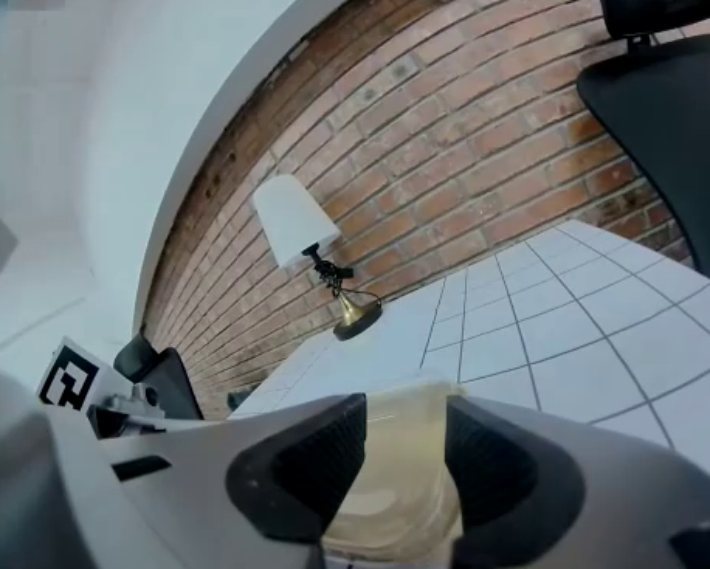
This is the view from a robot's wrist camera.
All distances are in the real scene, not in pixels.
How far do you reckon the spot at (x=377, y=331) is from the spot at (x=258, y=104)? Straight-line distance, the spot at (x=377, y=331) to the spot at (x=258, y=104): 27.9 inches.
Which is closer to where the photo was taken from, the spot at (x=385, y=118) or the spot at (x=236, y=389)? Between the spot at (x=385, y=118) and the spot at (x=236, y=389), the lens is nearest to the spot at (x=385, y=118).
What is the Euclidean distance between the spot at (x=560, y=110) and the spot at (x=236, y=389)? In the real scene, the spot at (x=560, y=110) and the spot at (x=236, y=389) are separated by 72.3 inches, point to point.
